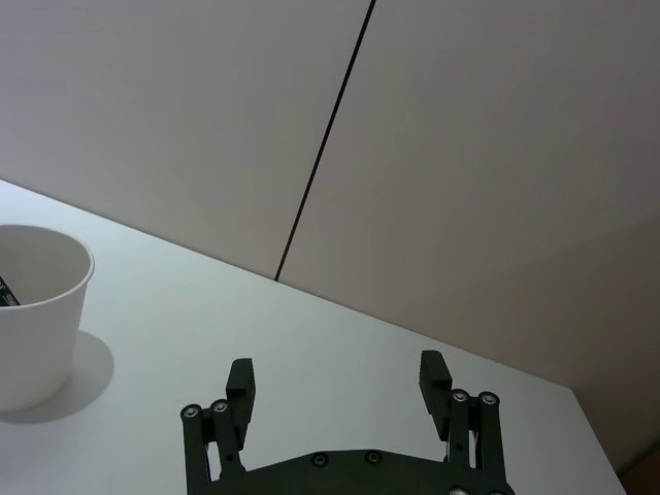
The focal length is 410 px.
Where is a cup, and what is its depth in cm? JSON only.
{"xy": [46, 267], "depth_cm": 30.1}
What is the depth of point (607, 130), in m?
0.40
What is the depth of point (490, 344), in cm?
54.1
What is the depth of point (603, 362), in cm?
53.0
